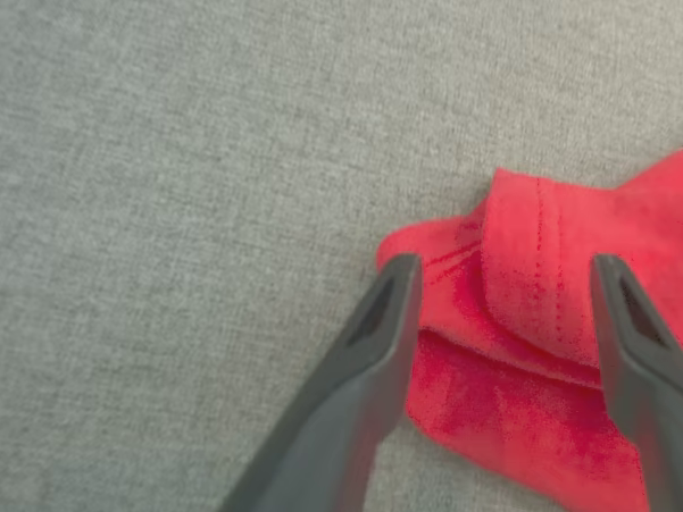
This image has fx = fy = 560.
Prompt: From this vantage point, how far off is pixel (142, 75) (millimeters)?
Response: around 159 millimeters

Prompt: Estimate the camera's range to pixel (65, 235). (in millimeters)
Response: around 148 millimeters

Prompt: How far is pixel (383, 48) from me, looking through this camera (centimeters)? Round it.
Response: around 17 centimeters

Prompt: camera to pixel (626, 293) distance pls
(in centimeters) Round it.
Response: around 9 centimeters

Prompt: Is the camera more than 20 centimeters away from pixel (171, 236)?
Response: no

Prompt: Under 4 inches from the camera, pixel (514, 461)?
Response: no

